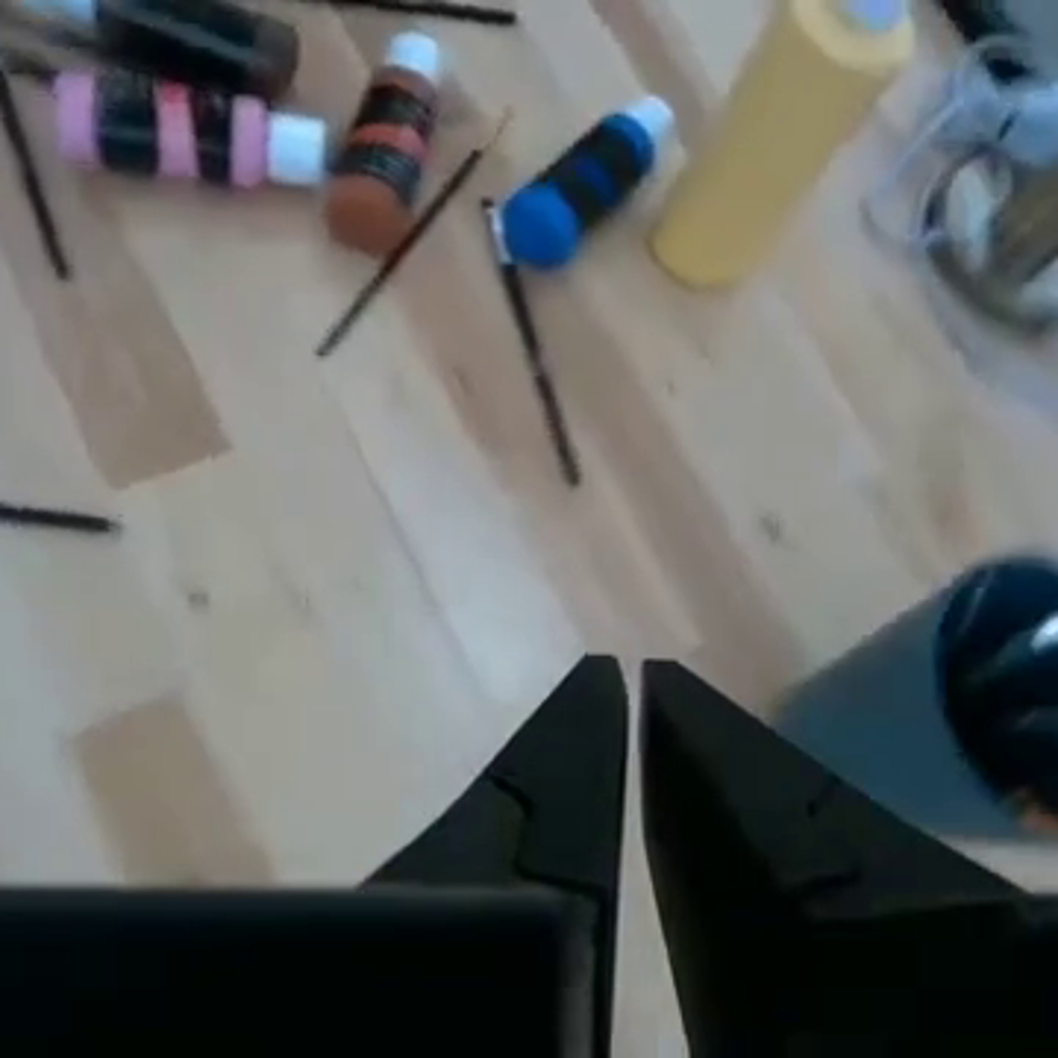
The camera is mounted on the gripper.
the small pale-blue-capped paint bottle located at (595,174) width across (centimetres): 3.3
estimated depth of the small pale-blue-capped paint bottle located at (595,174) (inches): 16.2
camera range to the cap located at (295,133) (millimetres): 378
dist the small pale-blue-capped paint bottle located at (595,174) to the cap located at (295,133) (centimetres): 12.5
